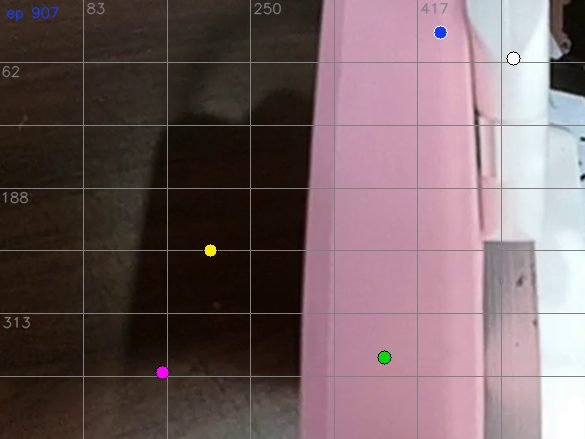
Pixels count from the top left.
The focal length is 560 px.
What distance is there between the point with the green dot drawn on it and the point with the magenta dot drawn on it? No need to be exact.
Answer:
My estimate is 11cm.
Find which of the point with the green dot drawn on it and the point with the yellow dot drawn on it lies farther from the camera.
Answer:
The point with the yellow dot drawn on it sits farther back.
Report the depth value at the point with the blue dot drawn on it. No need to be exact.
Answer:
About 10cm.
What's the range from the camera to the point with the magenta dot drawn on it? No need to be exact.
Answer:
Maybe 18cm.
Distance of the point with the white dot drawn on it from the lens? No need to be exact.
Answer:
The camera is 9cm from the point with the white dot drawn on it.
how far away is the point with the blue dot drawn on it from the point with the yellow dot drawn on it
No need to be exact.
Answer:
Just about 11cm.
